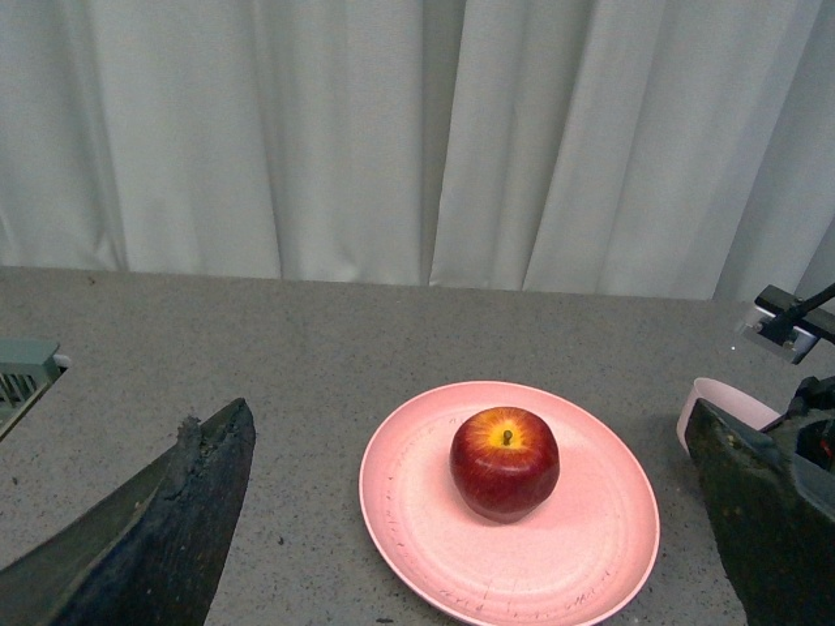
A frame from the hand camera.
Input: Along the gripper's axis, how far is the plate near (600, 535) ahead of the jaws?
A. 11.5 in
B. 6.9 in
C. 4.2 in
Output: B
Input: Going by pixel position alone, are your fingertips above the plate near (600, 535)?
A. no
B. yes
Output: B
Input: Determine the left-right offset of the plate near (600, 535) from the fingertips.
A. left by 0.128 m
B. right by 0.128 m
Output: B
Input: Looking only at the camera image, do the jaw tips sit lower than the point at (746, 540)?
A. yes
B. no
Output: B
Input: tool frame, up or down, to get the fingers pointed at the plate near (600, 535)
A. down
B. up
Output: A
